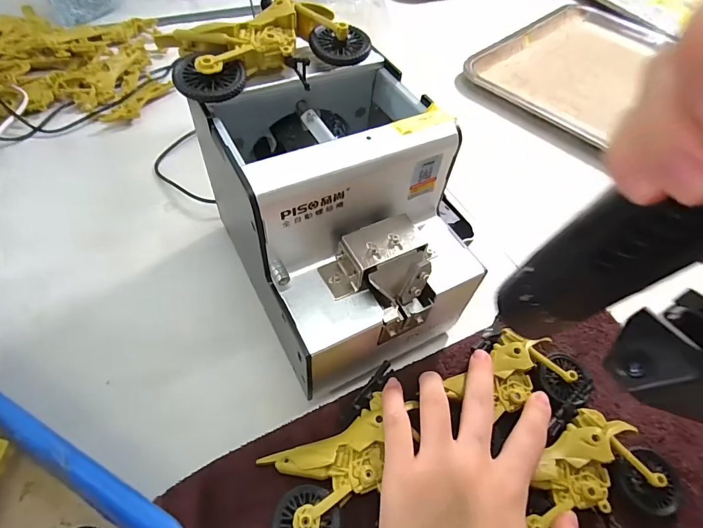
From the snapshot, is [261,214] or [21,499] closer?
[261,214]

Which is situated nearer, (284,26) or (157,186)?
(284,26)

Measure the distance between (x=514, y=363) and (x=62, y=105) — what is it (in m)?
0.513

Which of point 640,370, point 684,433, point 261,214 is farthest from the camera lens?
point 684,433

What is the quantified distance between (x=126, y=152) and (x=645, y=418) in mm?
503

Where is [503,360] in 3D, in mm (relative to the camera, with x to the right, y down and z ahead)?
(106, 67, 275)

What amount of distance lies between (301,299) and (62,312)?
0.664 feet

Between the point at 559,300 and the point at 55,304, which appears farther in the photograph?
the point at 55,304

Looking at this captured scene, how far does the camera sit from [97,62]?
45.8 centimetres

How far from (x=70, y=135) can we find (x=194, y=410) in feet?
1.113

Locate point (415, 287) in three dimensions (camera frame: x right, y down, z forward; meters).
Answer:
(0.038, 0.014, 0.233)

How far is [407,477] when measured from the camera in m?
0.208

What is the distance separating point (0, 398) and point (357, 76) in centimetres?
29.4

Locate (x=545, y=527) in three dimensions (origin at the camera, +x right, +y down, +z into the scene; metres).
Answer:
(0.108, 0.146, 0.219)

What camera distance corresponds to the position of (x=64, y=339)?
284 millimetres

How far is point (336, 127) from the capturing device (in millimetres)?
299

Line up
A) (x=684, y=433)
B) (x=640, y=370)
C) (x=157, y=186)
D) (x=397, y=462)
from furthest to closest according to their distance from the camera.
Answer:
(x=157, y=186), (x=684, y=433), (x=397, y=462), (x=640, y=370)

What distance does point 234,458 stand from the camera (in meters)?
0.241

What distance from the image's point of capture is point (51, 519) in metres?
0.219

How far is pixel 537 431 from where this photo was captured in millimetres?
236

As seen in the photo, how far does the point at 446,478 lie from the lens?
7.99 inches

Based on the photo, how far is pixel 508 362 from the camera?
0.274m

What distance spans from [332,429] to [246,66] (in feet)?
0.752
